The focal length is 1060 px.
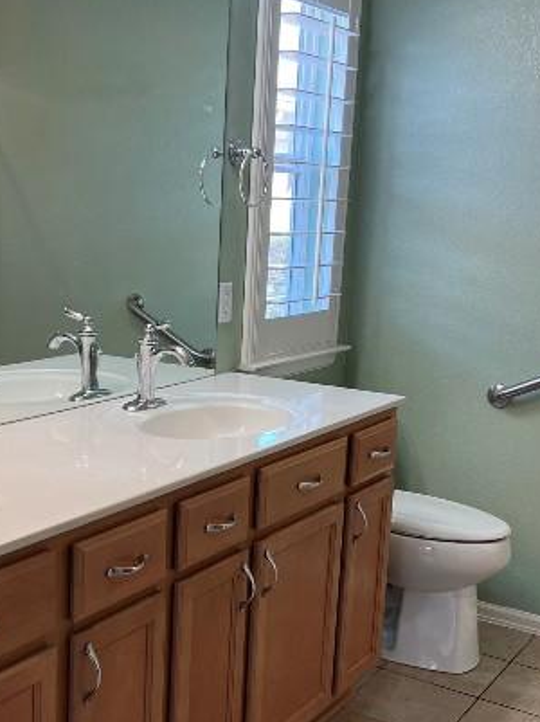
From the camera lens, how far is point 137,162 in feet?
8.68

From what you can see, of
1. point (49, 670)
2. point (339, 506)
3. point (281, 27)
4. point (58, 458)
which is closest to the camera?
point (49, 670)

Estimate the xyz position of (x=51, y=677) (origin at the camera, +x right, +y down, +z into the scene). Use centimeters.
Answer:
(-35, 51, 164)

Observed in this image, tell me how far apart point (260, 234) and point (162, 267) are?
44 cm

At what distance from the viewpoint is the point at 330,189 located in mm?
3409

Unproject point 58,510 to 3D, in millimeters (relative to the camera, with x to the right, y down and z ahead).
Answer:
(-340, 240, 1676)

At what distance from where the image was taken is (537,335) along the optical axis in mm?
3395

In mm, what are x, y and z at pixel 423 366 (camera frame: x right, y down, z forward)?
(511, 22, 3609)

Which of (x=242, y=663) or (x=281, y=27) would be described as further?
(x=281, y=27)

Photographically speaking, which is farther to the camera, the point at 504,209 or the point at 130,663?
the point at 504,209

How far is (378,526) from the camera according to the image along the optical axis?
279 centimetres

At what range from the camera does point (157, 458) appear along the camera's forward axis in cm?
207

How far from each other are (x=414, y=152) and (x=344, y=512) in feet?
4.71

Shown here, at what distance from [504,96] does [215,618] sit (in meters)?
2.00

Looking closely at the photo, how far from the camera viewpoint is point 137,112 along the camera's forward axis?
2619mm

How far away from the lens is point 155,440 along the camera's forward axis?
2230 millimetres

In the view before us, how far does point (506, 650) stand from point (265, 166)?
5.53 ft

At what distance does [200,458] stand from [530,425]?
1.67 metres

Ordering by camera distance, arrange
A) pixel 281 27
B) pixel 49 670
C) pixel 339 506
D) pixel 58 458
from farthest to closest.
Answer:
pixel 281 27 > pixel 339 506 > pixel 58 458 > pixel 49 670

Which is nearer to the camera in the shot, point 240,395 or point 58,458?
point 58,458

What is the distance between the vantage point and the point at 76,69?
2.41 m

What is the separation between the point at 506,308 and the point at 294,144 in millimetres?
861

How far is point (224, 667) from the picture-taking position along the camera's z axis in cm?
216
